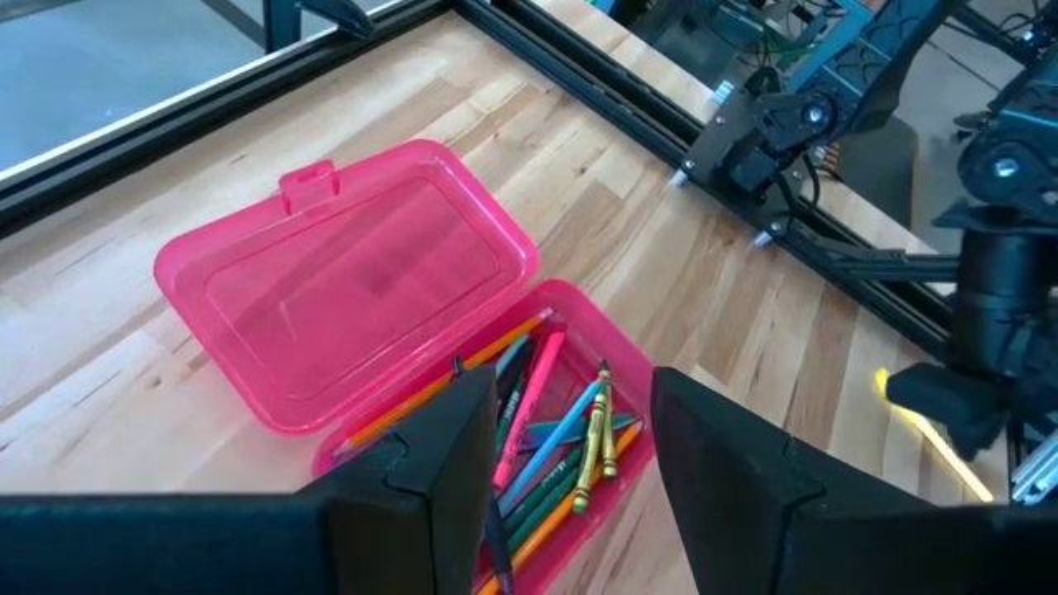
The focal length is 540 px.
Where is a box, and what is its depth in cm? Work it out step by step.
Position in the image: (354, 281)
Edge pixels: (318, 451), (534, 246)
Size in pixels = √((534 - 318)² + (451 - 246)²) = 298 px
Actual size ≈ 20.2 cm
Depth = focal length × actual size / size in pixels = 540 × 20.2 / 298 = 36.6 cm
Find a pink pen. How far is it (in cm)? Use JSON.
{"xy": [549, 354], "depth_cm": 38.9}
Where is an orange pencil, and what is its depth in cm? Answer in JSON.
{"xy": [564, 509], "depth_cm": 33.3}
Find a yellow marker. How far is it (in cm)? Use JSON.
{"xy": [604, 369], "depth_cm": 39.5}
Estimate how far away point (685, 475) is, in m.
0.085
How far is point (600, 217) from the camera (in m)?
0.497
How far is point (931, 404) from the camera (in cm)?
39.5
